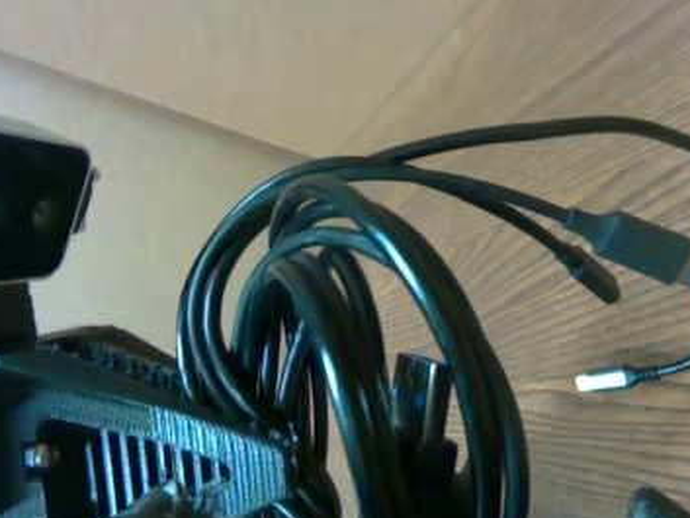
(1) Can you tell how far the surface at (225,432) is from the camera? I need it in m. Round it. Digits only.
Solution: 0.16
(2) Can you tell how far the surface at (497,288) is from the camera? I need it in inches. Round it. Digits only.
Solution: 18
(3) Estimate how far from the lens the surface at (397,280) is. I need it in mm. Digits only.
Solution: 641
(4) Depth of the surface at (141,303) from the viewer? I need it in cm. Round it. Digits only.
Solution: 97
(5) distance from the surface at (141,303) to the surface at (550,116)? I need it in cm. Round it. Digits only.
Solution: 71
